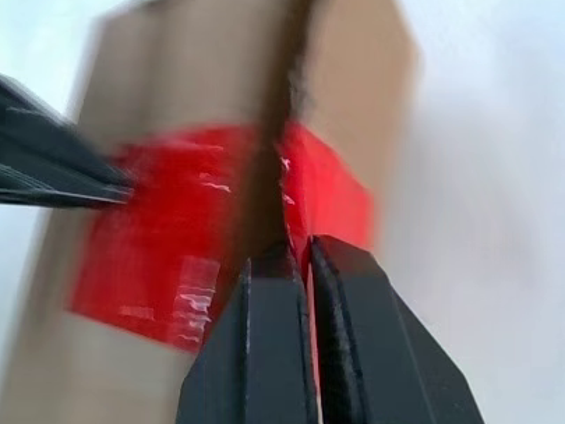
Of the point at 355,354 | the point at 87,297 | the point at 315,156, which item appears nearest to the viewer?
the point at 355,354

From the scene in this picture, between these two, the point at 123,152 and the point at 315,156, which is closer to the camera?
the point at 315,156

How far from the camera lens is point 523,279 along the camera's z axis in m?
0.14

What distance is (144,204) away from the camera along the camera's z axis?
12.5 centimetres

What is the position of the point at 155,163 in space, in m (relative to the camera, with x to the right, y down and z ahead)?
(-0.029, -0.011, 0.126)

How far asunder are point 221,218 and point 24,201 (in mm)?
55

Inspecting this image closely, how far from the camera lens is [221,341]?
0.219ft

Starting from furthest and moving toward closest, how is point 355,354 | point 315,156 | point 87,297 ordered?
point 87,297 > point 315,156 > point 355,354

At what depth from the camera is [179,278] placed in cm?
11.0

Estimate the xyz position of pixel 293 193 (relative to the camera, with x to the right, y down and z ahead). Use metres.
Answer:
(0.002, -0.003, 0.092)

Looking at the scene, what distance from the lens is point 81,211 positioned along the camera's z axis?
0.14m

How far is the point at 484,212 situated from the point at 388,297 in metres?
0.08

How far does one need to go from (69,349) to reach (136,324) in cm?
2.6

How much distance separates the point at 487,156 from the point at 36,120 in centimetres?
11.7

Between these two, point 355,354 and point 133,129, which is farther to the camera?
point 133,129

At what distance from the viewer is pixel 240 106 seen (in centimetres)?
11.0

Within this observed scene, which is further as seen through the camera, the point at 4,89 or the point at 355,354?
the point at 4,89

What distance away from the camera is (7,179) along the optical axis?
5.05 inches

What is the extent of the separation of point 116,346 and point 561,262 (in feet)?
0.35

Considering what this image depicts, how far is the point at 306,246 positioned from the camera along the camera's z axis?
0.285 feet

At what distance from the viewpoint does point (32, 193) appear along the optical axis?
5.05 inches

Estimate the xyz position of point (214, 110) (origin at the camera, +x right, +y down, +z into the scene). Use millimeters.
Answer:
(-14, -21, 116)
